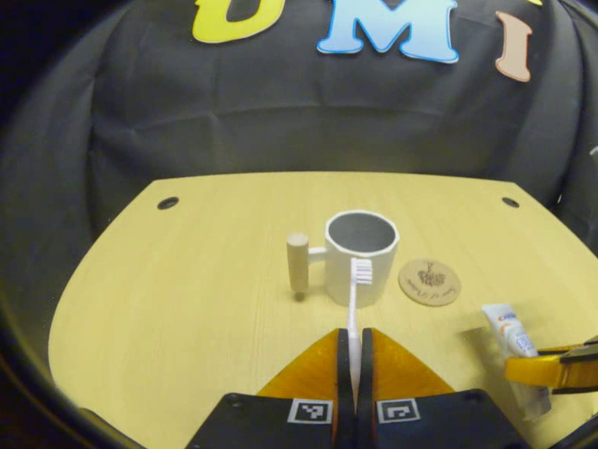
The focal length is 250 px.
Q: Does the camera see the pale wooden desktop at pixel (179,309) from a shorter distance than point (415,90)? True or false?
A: true
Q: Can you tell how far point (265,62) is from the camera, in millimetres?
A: 548mm.
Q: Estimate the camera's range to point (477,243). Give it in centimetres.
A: Depth: 36.0cm.
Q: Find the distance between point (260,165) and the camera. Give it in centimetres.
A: Roughly 70.6cm from the viewpoint.
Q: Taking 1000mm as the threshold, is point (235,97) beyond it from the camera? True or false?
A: false
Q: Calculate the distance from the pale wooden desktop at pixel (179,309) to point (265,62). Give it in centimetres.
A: Roughly 70.3cm in a straight line.
